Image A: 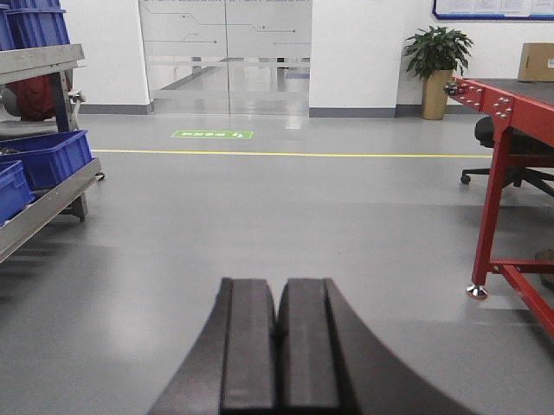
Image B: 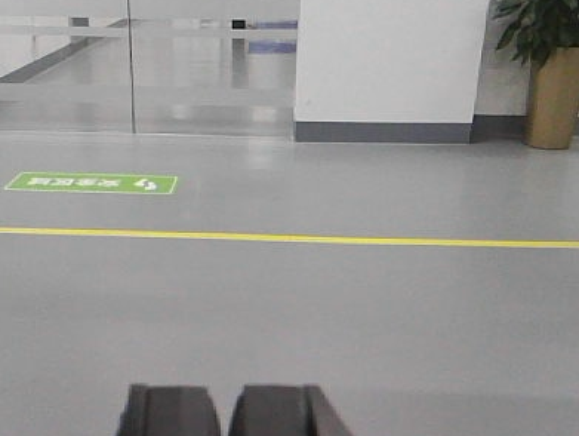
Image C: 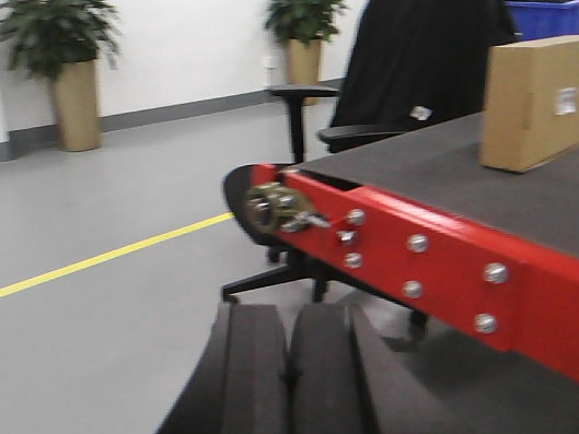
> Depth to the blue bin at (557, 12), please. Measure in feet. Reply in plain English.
The z-distance from the camera to the blue bin at (557, 12) is 7.1 ft.
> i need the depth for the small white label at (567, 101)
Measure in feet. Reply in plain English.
By my estimate, the small white label at (567, 101) is 2.5 ft from the camera.
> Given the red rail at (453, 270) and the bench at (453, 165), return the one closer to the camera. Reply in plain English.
From the camera's viewpoint, the closer of the red rail at (453, 270) and the bench at (453, 165) is the red rail.
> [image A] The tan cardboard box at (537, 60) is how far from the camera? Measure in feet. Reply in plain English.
Along the camera's viewing axis, the tan cardboard box at (537, 60) is 5.9 ft out.
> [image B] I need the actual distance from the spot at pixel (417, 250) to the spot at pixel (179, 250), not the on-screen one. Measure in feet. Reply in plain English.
The vector from the spot at pixel (417, 250) to the spot at pixel (179, 250) has a length of 2.8 ft.
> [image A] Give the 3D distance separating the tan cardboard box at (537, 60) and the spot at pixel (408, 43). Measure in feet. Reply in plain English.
distance from the tan cardboard box at (537, 60) to the spot at pixel (408, 43) is roughly 10.3 ft
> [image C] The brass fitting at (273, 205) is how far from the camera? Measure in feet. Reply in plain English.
The range from the camera to the brass fitting at (273, 205) is 2.4 ft.
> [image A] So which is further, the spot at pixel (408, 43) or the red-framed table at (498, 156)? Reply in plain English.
Of the spot at pixel (408, 43) and the red-framed table at (498, 156), the one with the larger depth is the spot at pixel (408, 43).
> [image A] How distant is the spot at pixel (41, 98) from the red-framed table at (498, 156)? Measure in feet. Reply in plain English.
As the crow flies, the red-framed table at (498, 156) to the spot at pixel (41, 98) is 8.3 ft.
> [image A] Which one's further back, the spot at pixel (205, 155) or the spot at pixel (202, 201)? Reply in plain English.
Checking the spot at pixel (205, 155) against the spot at pixel (202, 201), the farther from the camera turns out to be the spot at pixel (205, 155).
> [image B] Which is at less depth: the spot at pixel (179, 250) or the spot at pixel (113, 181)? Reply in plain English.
Looking at the spot at pixel (179, 250) and the spot at pixel (113, 181), what sits nearer the lens is the spot at pixel (179, 250).
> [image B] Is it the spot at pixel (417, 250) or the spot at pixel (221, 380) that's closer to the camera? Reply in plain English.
Checking the spot at pixel (417, 250) against the spot at pixel (221, 380), the one with less depth is the spot at pixel (221, 380).
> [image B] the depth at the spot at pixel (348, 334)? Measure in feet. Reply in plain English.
Measured from the camera, the spot at pixel (348, 334) is 6.7 ft away.
